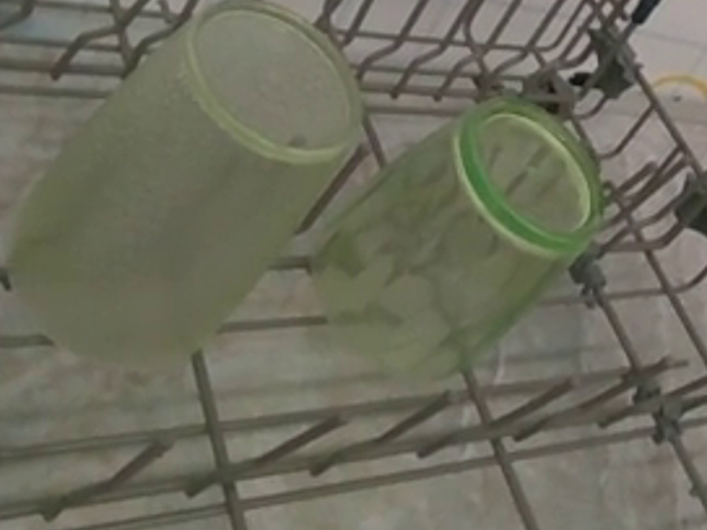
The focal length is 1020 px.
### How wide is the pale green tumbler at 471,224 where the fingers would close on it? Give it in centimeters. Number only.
7.1

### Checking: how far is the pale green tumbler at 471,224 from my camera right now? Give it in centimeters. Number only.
34.1

